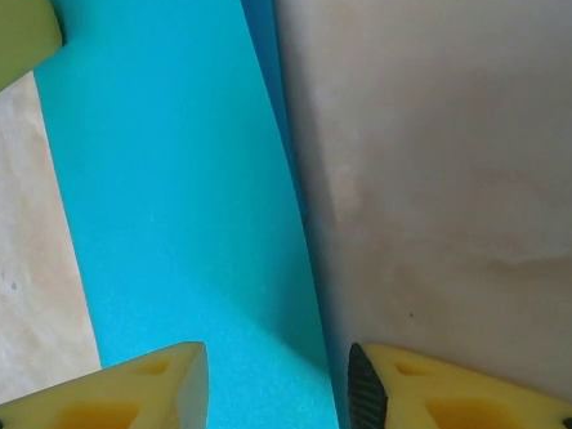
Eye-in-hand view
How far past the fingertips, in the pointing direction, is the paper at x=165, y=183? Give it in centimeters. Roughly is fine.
about 4 centimeters

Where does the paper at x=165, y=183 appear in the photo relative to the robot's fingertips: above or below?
above

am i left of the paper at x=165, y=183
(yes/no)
no

